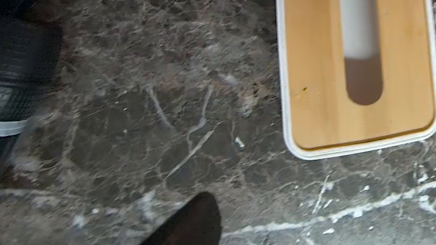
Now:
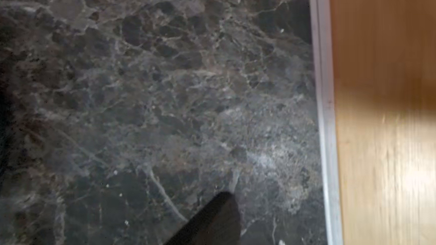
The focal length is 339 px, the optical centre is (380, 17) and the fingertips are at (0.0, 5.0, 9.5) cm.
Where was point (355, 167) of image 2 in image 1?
[293, 23]
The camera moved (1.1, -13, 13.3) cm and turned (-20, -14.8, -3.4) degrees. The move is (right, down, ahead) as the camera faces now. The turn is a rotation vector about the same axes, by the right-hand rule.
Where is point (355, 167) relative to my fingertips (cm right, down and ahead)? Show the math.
In image 1: (293, 23)
Lens distortion: small
With the camera's turn undone = (293, 23) rotated by (20, 14.8, 3.4) degrees = (384, -101)
Shift in y = -101 - 167 = -268 px
Pixels from centre = -101 - 17 = -118 px
Depth = (focal length × move down - pixels from centre × move ahead) / shift = (339 × (-13) - (-118) × 13.3) / (-268) = (-4407 - (-1569.4)) / (-268) = -2837.6 / (-268) = 10.6 cm
Right of the camera ≈ -0.8 cm
Down from the camera ≈ 4.4 cm
Offset = (right, down, depth) - fingertips = (-0.8, 4.4, 10.6) - (0.0, 5.0, 9.5) = (-0.8, -0.6, 1.1) cm
Between the fingers? maybe
